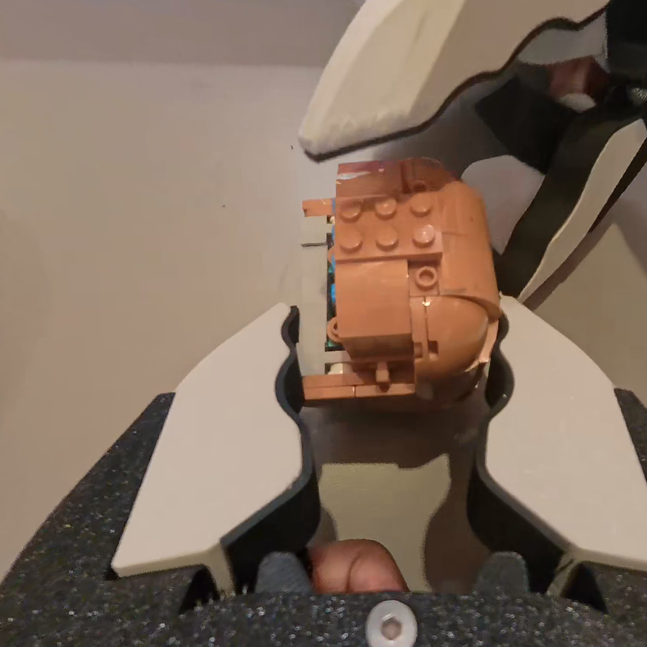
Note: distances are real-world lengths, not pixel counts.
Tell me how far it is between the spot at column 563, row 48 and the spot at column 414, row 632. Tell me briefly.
Just about 152 mm.
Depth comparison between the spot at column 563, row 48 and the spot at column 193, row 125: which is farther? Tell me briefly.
The spot at column 193, row 125 lies farther out.
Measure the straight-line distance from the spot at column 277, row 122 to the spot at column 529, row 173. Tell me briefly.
I'd say 126 mm.
